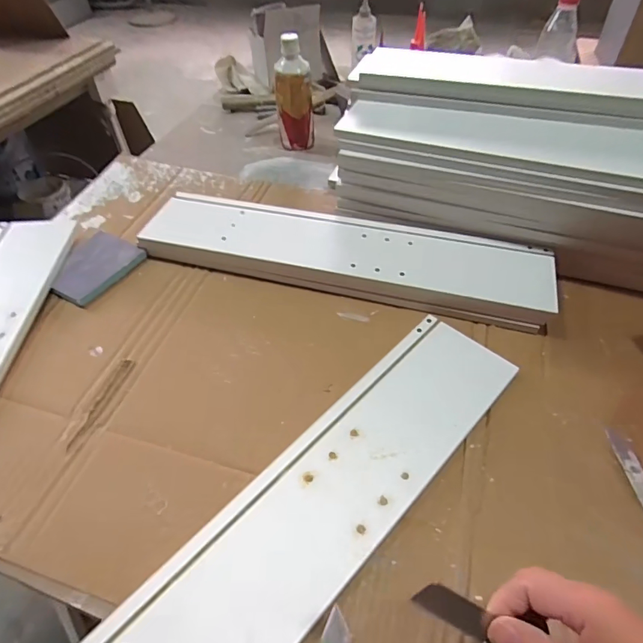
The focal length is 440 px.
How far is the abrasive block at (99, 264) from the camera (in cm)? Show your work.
Edge pixels: (56, 295), (125, 241)
Actual size ≈ 12.5 cm
Apparent size = √((125 - 56)² + (295 - 241)²) = 88 px
Distance from the camera = focal length · actual size / apparent size = 440 · 12.5 / 88 = 62.5 cm
